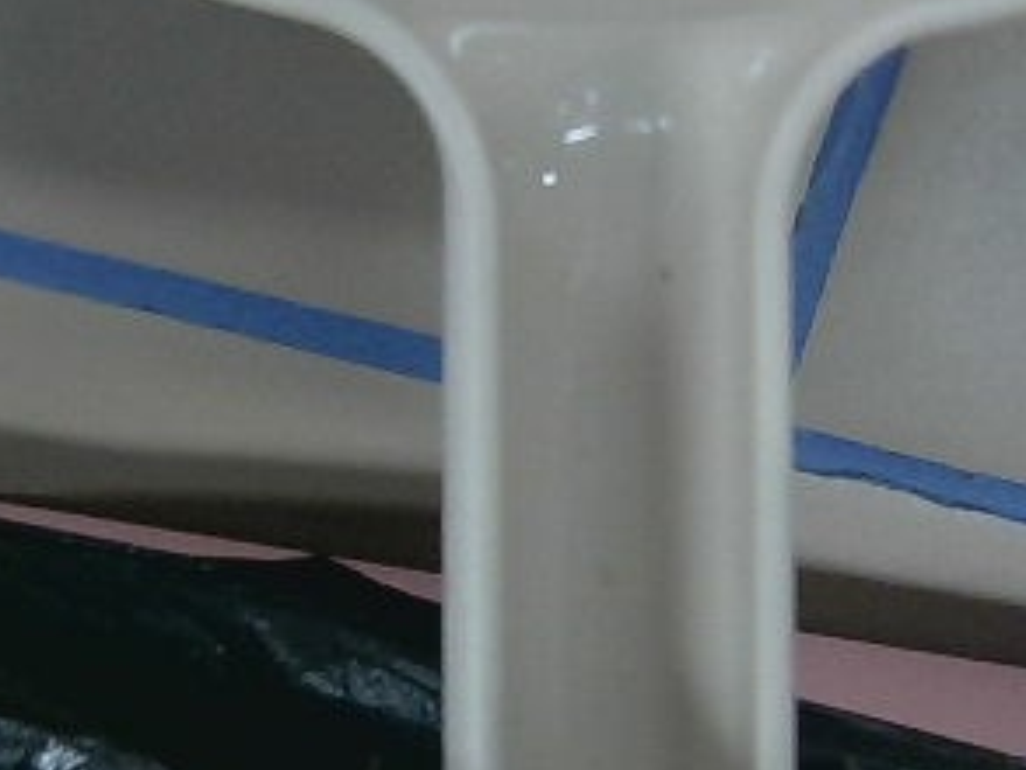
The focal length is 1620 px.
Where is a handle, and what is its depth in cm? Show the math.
Position in the image: (621, 169)
Edge pixels: (449, 668), (786, 668)
Size in pixels = 786 - 449 = 337 px
True size ~ 2.8 cm
Distance from the camera = focal length * true size / size in pixels = 1620 * 2.8 / 337 = 13.5 cm
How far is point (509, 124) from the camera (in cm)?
14.2
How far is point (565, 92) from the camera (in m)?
0.142
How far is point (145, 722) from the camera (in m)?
0.282
